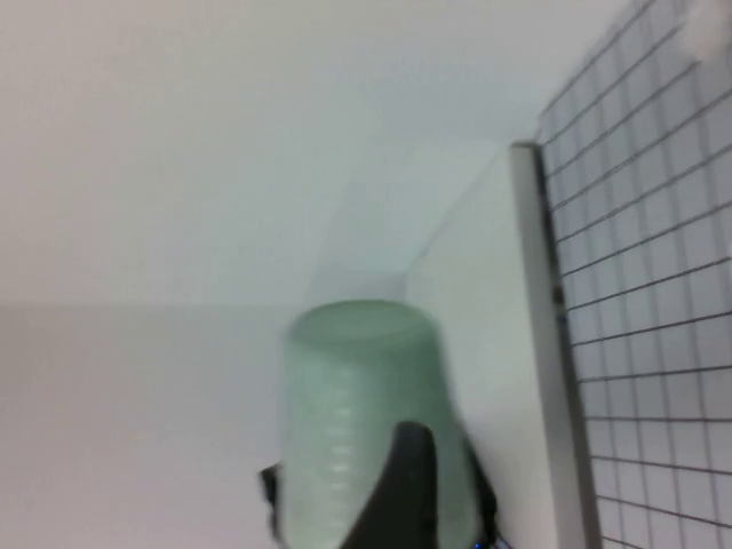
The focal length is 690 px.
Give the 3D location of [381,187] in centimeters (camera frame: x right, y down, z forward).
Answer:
(3.6, -14.2, 101.5)

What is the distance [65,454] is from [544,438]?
916 millimetres

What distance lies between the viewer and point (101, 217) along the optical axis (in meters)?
1.041

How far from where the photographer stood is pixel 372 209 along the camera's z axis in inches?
43.26

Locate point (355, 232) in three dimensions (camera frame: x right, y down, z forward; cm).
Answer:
(-0.3, -8.7, 118.6)

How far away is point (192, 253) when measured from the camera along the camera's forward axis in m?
1.213

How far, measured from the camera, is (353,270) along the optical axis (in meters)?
1.374

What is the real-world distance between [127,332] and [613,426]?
101.1 cm

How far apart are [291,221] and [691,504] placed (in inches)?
28.17

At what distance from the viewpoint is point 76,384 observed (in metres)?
1.348

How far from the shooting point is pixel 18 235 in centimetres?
107.2

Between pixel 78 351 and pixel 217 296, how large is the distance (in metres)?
0.291

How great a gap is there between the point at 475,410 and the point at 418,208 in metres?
0.329

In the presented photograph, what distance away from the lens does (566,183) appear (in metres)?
0.775

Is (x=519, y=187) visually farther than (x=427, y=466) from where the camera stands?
Yes

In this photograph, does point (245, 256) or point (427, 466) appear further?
point (245, 256)

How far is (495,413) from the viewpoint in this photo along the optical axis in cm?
97.7

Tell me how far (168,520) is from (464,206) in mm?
813

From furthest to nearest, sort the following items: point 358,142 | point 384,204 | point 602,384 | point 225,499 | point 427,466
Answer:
point 225,499 > point 384,204 > point 358,142 > point 602,384 > point 427,466

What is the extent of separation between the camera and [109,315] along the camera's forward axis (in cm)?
140.6

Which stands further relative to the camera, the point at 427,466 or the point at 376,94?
the point at 376,94

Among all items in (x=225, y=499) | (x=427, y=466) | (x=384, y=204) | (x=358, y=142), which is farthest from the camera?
(x=225, y=499)

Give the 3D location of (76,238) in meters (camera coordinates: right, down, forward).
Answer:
(-0.446, -0.072, 1.107)
